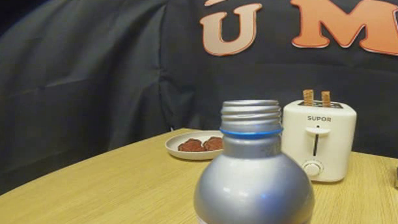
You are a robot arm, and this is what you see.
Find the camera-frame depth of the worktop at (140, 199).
The camera is separated from the worktop at (140, 199) by 33.4 cm.

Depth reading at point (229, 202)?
Relative to the camera, point (229, 202) sits at a depth of 8.3 cm.

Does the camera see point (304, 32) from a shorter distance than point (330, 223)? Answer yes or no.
no

